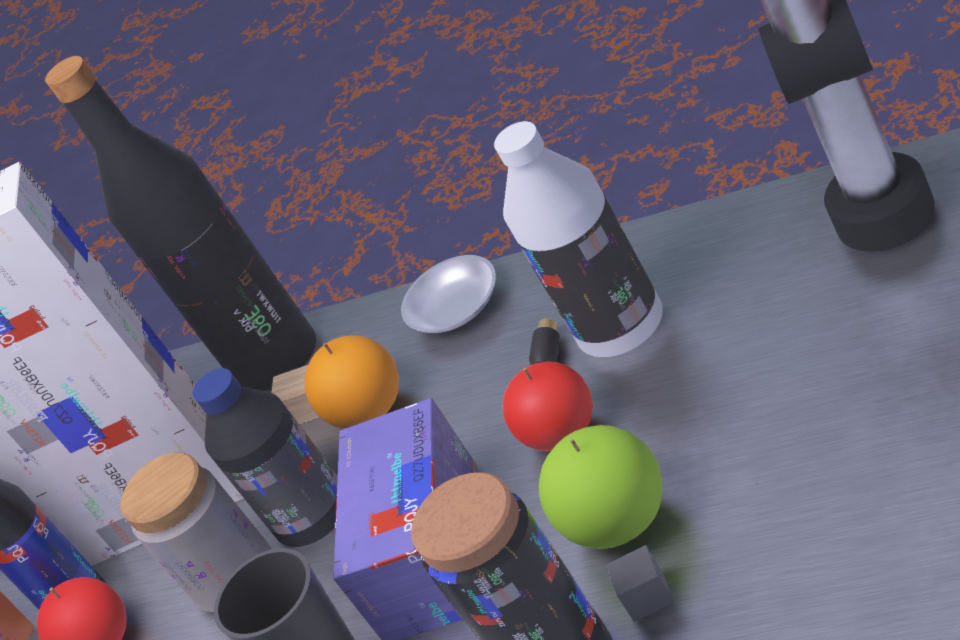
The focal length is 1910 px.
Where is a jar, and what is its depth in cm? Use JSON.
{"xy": [189, 525], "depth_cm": 127.4}
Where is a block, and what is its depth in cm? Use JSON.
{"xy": [639, 583], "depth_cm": 114.6}
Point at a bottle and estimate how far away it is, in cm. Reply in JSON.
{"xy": [188, 239], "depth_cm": 139.4}
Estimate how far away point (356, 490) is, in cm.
124.6
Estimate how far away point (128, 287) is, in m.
3.377
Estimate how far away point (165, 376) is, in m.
1.353
